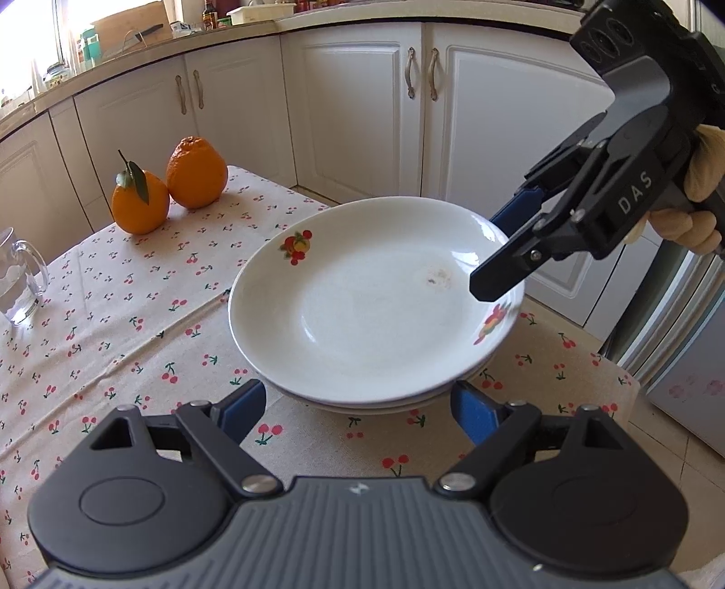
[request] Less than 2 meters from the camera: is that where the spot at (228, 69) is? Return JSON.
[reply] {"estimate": true}
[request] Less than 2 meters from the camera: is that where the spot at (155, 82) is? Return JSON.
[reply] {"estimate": true}
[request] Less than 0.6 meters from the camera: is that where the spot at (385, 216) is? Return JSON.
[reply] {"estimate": true}
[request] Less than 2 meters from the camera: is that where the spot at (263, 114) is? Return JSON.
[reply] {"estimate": true}
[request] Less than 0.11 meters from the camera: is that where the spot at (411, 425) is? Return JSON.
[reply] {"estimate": false}
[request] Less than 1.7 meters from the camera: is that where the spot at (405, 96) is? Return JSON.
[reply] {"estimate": true}
